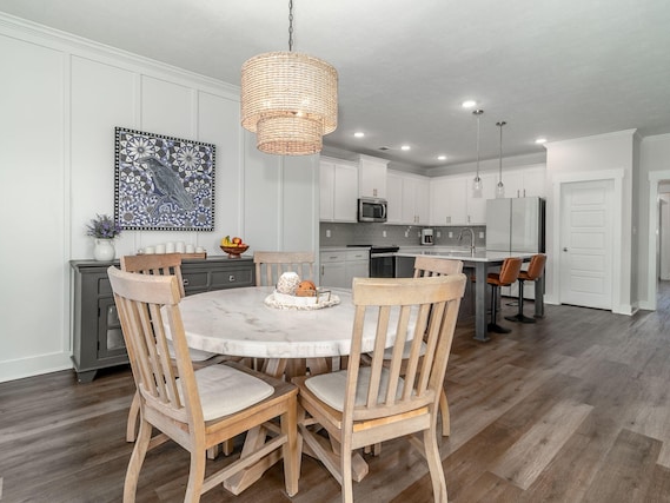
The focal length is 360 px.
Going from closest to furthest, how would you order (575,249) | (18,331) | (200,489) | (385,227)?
(200,489) < (18,331) < (575,249) < (385,227)

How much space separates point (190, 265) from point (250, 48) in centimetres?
185

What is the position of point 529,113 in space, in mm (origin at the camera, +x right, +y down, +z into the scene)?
(2345, -1667, 4409)

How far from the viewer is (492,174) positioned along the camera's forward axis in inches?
269

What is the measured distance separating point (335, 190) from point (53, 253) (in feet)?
12.9

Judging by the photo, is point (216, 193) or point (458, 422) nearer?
point (458, 422)

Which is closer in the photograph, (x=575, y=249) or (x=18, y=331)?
(x=18, y=331)

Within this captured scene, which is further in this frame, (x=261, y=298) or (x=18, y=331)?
(x=18, y=331)

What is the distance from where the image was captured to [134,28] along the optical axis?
2627mm

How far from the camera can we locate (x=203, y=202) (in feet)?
11.3

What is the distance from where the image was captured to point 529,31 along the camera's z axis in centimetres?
266

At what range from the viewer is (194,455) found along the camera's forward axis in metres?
1.15

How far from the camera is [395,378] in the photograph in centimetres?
124

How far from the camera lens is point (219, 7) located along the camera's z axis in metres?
2.38

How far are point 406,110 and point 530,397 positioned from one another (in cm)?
330

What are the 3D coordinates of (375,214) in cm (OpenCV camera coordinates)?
(70, -64, 635)

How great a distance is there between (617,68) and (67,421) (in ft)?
16.2

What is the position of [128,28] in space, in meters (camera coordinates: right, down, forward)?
(-1.53, -1.65, 2.63)

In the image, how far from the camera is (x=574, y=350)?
3.56m

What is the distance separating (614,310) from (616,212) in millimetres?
1396

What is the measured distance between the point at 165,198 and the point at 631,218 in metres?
6.06

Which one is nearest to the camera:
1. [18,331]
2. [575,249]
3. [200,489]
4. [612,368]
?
[200,489]

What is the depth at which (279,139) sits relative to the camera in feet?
6.26
